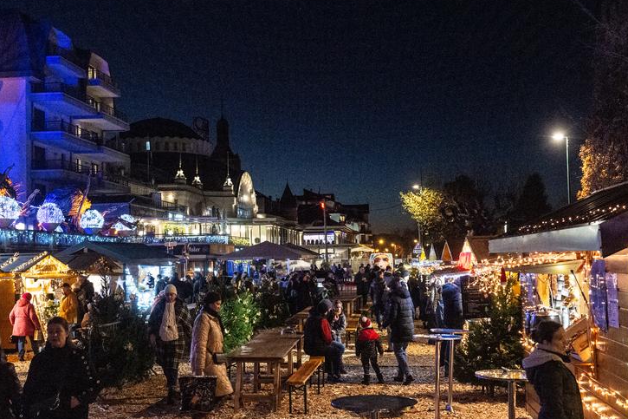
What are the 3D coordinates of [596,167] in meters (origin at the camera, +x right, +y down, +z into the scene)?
(8.94, -1.32, 21.07)

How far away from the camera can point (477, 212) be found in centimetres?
4402

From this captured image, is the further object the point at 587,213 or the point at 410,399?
the point at 587,213

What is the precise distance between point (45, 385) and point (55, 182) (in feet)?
123

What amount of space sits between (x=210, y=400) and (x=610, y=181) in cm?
1591

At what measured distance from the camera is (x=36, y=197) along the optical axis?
123 feet

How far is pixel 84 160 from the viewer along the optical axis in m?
45.5

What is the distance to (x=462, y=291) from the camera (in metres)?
13.3

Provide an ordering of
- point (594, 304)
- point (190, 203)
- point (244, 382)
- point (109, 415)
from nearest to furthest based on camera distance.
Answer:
point (594, 304) → point (109, 415) → point (244, 382) → point (190, 203)

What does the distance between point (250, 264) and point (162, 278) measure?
966 inches

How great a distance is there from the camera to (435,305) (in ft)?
60.7

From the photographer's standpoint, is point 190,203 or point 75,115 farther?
point 190,203

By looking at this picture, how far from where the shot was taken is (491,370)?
22.1ft

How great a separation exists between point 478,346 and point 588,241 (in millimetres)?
5649

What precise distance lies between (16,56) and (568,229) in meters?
38.6

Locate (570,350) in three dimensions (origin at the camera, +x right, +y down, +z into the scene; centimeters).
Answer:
(257, 142, 666)

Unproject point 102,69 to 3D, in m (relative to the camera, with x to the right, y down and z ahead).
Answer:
(-14.89, -9.83, 48.06)

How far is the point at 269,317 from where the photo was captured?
18219 mm

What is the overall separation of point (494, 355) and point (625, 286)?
16.5 feet

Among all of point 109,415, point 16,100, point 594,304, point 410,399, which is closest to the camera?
point 410,399

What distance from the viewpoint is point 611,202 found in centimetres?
652

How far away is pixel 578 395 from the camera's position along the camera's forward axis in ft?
16.6
